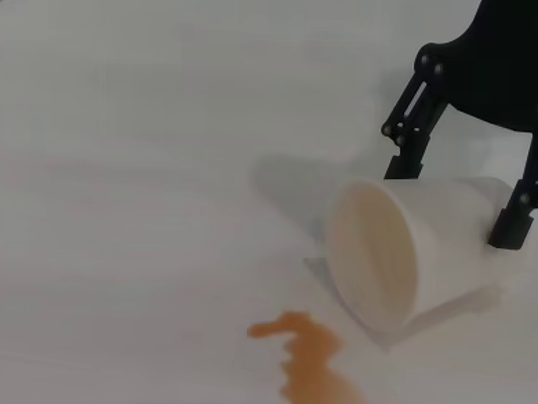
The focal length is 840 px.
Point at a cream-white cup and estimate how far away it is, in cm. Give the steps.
Pixel: (409, 250)
Edges: (327, 257), (522, 252)
Size in the image = √((522 − 327)² + (257 − 252)²) = 195 px
Real size ≈ 9.4 cm
Distance from the camera = focal length × real size ÷ size in the image = 840 × 9.4 ÷ 195 = 40.5 cm
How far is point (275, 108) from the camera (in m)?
0.59
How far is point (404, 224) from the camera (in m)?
0.37
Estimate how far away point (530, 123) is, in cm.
36.3
